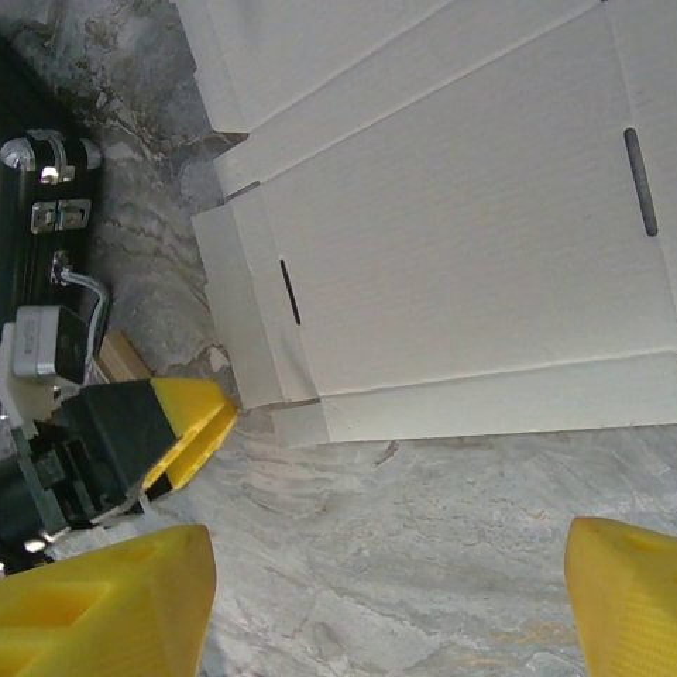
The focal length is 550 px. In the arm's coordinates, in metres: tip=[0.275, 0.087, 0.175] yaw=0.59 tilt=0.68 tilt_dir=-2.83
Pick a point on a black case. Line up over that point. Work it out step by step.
Black case: at (13, 162)
Going straight down, the gripper lands at: (638, 337)
Error right in the picture: about -0.373 m
Error up in the picture: about 0.080 m
Picture right, in the arm's axes = (cos(yaw), sin(yaw)) = (cos(0.59), sin(0.59)) = (0.831, 0.556)
Picture up, in the arm's axes = (-sin(yaw), cos(yaw)) = (-0.556, 0.831)
Move = error right * picture right + error up * picture up = -0.373 * (0.831, 0.556) + 0.080 * (-0.556, 0.831) = (-0.354, -0.141) m
New position = tip + move = (0.275, 0.087) + (-0.354, -0.141) = (-0.079, -0.054) m
Distance to move = sqrt((-0.354)^2 + (-0.141)^2) = 0.381 m
Lined up before the move (within 0.02 m)? 0.381 >= 0.02, so no
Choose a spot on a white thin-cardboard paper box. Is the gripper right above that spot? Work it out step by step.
White thin-cardboard paper box: at (433, 162)
Going straight down, the gripper lands at: (638, 337)
Error right in the picture: about -0.093 m
Error up in the picture: about 0.070 m
Picture right, in the arm's axes = (cos(yaw), sin(yaw)) = (cos(0.59), sin(0.59)) = (0.831, 0.556)
Picture up, in the arm's axes = (-sin(yaw), cos(yaw)) = (-0.556, 0.831)
Move = error right * picture right + error up * picture up = -0.093 * (0.831, 0.556) + 0.070 * (-0.556, 0.831) = (-0.116, 0.006) m
New position = tip + move = (0.275, 0.087) + (-0.116, 0.006) = (0.159, 0.093) m
Distance to move = sqrt((-0.116)^2 + 0.006^2) = 0.116 m
Lined up (within 0.02 m)? 0.116 >= 0.02, so no
